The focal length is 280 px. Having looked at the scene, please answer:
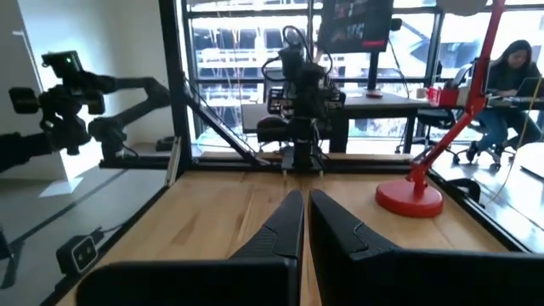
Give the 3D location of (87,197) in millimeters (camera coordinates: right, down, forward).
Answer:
(-1758, 403, 2512)

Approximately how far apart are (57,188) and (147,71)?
161.5 centimetres

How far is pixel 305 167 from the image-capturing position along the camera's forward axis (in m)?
0.811

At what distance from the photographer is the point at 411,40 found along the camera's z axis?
3.399 metres

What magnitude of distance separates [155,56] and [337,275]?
3.777 meters

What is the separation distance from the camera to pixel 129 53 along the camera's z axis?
10.691 ft

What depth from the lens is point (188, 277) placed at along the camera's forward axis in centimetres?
3.5

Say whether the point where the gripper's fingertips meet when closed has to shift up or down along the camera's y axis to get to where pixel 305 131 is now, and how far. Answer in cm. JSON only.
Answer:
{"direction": "up", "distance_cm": 8.2}

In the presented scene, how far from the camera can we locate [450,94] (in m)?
2.241

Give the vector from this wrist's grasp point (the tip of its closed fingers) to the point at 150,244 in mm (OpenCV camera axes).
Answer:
(-247, 150, 398)

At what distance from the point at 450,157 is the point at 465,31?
1.572 meters

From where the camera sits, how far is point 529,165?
9.331 ft

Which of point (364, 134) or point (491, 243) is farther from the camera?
point (364, 134)

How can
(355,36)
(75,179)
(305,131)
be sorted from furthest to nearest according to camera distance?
(75,179), (355,36), (305,131)

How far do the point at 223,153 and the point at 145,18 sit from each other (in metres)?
3.050

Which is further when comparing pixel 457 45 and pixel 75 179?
pixel 457 45

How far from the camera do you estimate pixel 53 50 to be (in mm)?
2421

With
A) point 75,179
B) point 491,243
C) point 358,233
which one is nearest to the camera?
point 358,233

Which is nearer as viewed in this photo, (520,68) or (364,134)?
(520,68)

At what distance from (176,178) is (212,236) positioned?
319 millimetres

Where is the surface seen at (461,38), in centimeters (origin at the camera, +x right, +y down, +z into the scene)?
(230.5, -144.0, 339.0)

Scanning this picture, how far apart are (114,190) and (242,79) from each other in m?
1.977

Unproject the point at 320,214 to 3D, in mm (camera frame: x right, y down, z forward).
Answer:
(13, 18, 80)

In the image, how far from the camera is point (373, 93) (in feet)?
4.311

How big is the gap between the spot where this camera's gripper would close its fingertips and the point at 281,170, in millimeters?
721

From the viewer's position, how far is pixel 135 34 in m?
3.207

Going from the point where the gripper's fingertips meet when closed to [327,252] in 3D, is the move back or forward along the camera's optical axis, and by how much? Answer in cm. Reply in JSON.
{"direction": "back", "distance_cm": 3.7}
